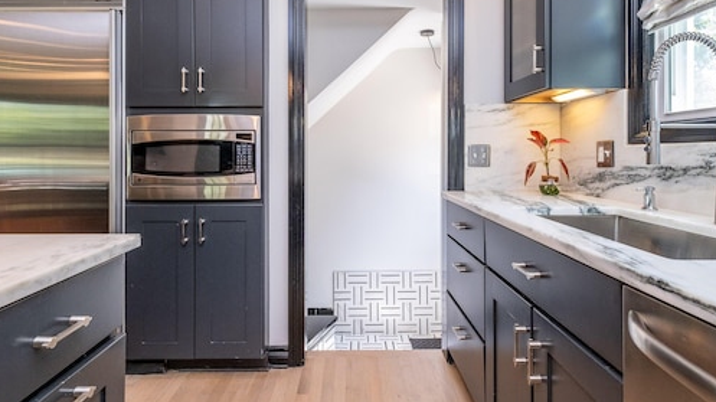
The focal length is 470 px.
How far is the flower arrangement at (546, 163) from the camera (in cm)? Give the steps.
Endpoints: (544, 133), (544, 194)
Real size ≈ 31.2 cm
Size in the image = 194 − 133 = 61 px
Distance from the camera = focal length × real size / size in the image = 470 × 31.2 / 61 = 240.4 cm
